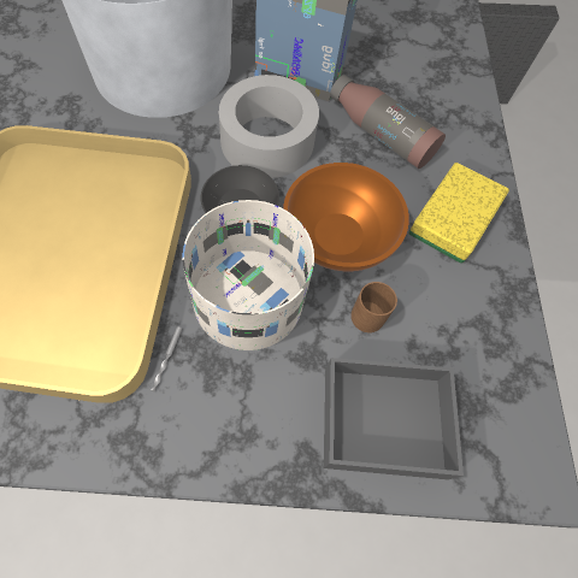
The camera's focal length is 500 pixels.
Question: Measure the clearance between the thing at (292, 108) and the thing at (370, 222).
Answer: 1.4 in

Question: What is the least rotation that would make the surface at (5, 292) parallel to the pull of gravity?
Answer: 90°

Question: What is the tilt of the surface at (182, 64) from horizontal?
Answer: 87°

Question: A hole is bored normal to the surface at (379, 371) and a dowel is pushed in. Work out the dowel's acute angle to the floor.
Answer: 3°

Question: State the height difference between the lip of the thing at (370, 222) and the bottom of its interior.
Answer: 1.6 in

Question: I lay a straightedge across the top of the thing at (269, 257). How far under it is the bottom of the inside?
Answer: 3.5 in

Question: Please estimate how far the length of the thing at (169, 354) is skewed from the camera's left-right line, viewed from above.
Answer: 74°

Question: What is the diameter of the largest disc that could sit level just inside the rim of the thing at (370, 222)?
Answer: 4.6 in

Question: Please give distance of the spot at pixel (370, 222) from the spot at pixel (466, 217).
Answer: 3.9 in

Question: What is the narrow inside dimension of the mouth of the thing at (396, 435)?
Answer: 3.3 in

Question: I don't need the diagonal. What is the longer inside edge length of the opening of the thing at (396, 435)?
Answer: 4.0 in

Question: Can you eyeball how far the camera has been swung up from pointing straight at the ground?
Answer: 26°

